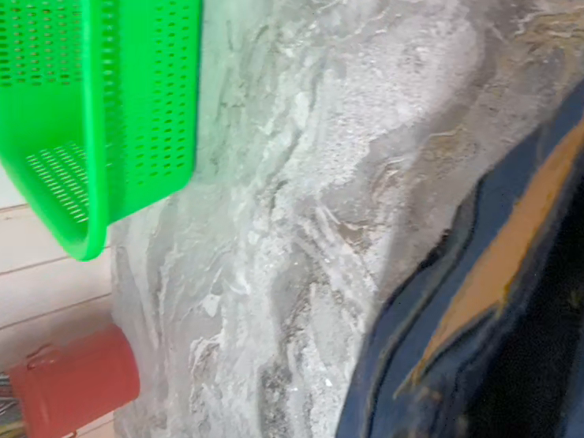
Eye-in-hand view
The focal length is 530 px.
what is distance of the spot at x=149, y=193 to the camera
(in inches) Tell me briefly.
The range from the camera to the spot at x=149, y=193 is 18.4 inches.

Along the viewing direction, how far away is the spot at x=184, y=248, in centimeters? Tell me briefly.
The spot at x=184, y=248 lies at roughly 55.1 centimeters from the camera.

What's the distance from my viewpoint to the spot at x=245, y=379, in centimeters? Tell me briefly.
The spot at x=245, y=379 appears at a camera distance of 51.4 centimeters.

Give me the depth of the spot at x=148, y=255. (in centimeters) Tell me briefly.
From where the picture was taken, the spot at x=148, y=255 is about 62.3 centimeters away.

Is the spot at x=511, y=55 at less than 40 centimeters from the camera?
Yes

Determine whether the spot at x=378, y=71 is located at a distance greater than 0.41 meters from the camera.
No

